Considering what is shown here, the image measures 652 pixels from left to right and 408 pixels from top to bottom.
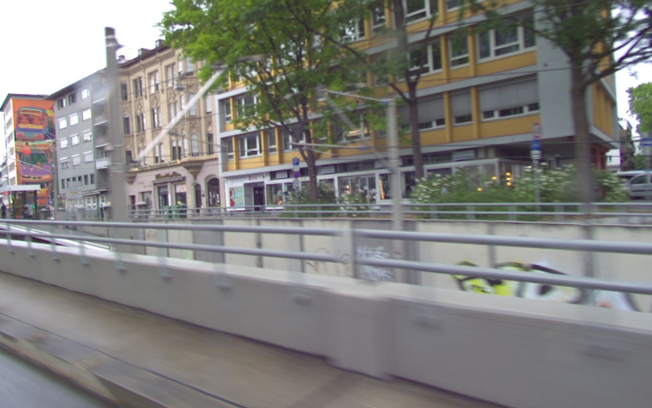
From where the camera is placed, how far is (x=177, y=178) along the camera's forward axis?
47.1 metres

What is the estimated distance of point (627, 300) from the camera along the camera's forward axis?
33.3 feet

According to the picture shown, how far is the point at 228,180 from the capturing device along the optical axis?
4223cm

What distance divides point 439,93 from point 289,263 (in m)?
17.8

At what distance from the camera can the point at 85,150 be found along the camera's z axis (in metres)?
59.7

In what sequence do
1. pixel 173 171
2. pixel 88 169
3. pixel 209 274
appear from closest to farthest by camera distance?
pixel 209 274
pixel 173 171
pixel 88 169

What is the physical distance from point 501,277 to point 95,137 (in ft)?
190

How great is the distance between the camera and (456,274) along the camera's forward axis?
12.2m

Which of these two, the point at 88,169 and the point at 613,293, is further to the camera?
the point at 88,169

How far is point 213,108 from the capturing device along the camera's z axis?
4297 cm

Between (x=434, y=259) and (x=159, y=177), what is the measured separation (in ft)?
138

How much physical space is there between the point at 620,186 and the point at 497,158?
324 inches

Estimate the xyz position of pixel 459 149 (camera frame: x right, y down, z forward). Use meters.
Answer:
(7.56, -3.06, 28.56)

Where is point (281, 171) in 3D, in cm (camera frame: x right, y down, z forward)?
(-357, -248, 3847)

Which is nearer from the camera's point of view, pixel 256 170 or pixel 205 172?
pixel 256 170

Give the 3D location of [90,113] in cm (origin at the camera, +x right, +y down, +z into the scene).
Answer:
(-2961, -1106, 5813)

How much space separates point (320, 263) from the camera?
1473 centimetres

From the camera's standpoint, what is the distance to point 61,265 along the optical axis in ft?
22.4

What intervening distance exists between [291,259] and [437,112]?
1776 cm

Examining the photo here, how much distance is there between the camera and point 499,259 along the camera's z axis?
11.5 meters

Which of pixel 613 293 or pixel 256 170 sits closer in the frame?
pixel 613 293

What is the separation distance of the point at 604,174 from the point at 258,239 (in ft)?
44.6

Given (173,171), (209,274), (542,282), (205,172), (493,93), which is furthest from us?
(173,171)
